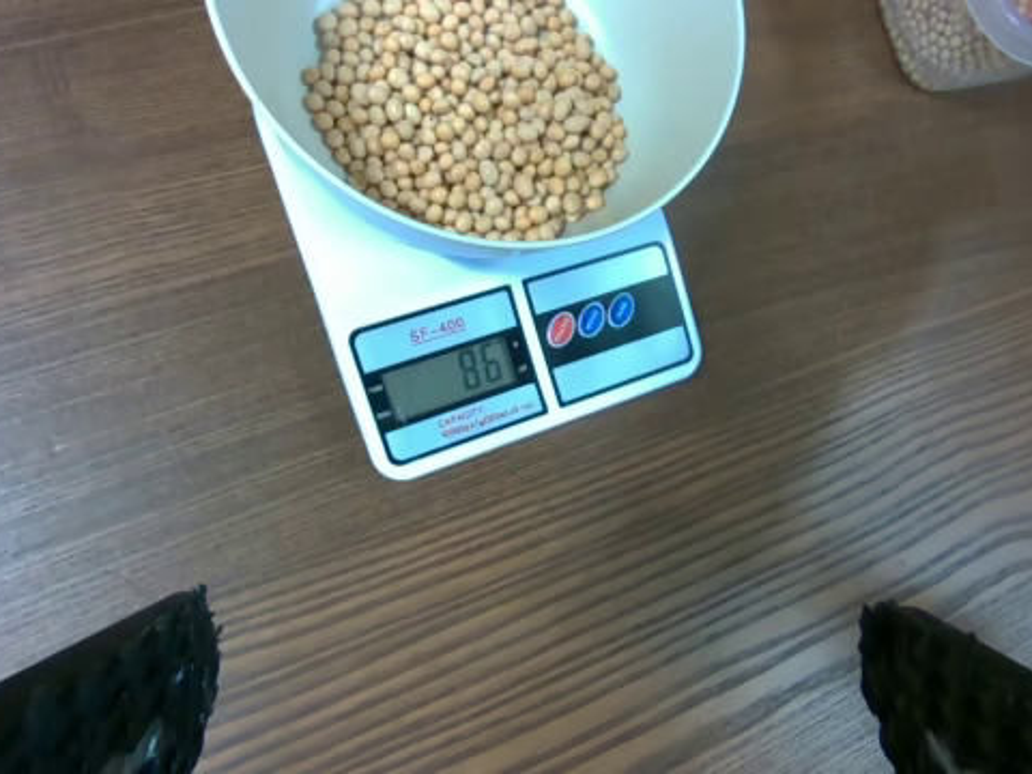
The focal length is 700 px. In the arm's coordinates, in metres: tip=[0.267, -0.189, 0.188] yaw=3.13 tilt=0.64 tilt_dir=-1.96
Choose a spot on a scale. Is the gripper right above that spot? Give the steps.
Scale: at (512, 377)
Where the gripper would land: (425, 530)
Offset right in the image ≈ 0.032 m
Offset up in the image ≈ 0.062 m
Image right, in the arm's axes = (cos(yaw), sin(yaw)) = (cos(3.13), sin(3.13)) = (-1.000, 0.012)
Image up, in the arm's axes = (-sin(yaw), cos(yaw)) = (-0.012, -1.000)
Move = offset right × image right + offset up × image up = 0.032 × (-1.000, 0.012) + 0.062 × (-0.012, -1.000) = (-0.033, -0.062) m
Goal = tip + move = (0.267, -0.189) + (-0.033, -0.062) = (0.234, -0.251) m
Distance to move = √((-0.033)² + (-0.062)²) = 0.070 m
Lined up (within 0.02 m)? 0.070 ≥ 0.02, so no
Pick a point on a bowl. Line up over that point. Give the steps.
Bowl: at (701, 136)
Where the gripper would land: (425, 530)
Offset right in the image ≈ 0.078 m
Offset up in the image ≈ 0.134 m
Image right, in the arm's axes = (cos(yaw), sin(yaw)) = (cos(3.13), sin(3.13)) = (-1.000, 0.012)
Image up, in the arm's axes = (-sin(yaw), cos(yaw)) = (-0.012, -1.000)
Move = offset right × image right + offset up × image up = 0.078 × (-1.000, 0.012) + 0.134 × (-0.012, -1.000) = (-0.080, -0.133) m
Goal = tip + move = (0.267, -0.189) + (-0.080, -0.133) = (0.187, -0.322) m
Distance to move = √((-0.080)² + (-0.133)²) = 0.155 m
Already lined up (within 0.02 m)? 0.155 ≥ 0.02, so no
